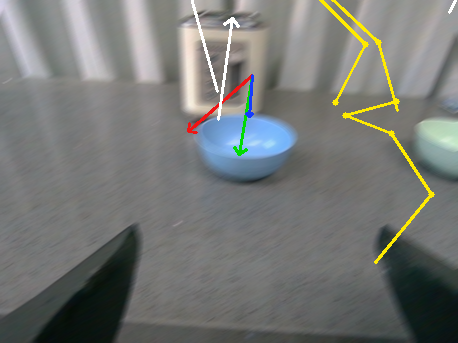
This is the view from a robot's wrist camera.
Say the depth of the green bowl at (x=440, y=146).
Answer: 387 mm
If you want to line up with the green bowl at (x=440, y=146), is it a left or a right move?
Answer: right
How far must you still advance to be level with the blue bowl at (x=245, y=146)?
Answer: 332 mm
